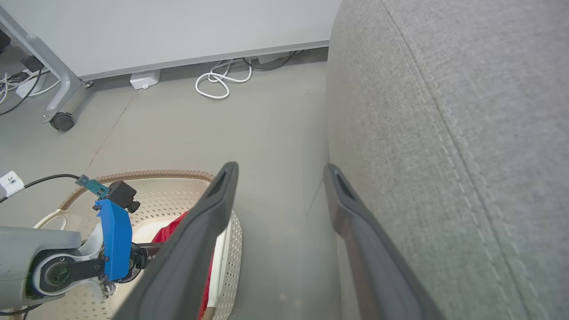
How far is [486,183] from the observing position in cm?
8.7

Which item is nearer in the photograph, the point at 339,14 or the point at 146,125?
the point at 339,14

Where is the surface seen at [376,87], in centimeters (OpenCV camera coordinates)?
(6.9, -5.2, 16.0)

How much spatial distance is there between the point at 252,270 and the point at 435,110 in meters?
0.384

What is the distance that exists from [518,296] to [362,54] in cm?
18.6

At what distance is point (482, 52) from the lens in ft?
0.367

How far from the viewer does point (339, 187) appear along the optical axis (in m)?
0.086

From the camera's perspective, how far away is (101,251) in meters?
0.226

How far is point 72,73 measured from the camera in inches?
28.19

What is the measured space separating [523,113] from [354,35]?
0.548ft

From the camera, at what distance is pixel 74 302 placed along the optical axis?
0.316m

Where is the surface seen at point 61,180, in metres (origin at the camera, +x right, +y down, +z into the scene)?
(-0.609, 0.061, 0.572)

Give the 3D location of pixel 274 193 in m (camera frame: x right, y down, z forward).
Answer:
(-0.018, 0.074, 0.470)

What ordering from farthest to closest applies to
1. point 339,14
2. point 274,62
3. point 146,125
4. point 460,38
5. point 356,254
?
point 274,62, point 146,125, point 339,14, point 460,38, point 356,254

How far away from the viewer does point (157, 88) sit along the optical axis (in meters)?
0.749

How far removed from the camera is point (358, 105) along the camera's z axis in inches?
7.14

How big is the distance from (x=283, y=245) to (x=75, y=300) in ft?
1.125

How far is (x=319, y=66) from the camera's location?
69.3 cm

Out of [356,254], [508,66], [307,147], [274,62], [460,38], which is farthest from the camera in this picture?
[274,62]

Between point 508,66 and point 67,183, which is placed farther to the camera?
point 67,183

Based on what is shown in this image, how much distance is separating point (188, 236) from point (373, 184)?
117 mm

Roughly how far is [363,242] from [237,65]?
79.3 cm

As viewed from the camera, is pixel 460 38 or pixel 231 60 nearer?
pixel 460 38
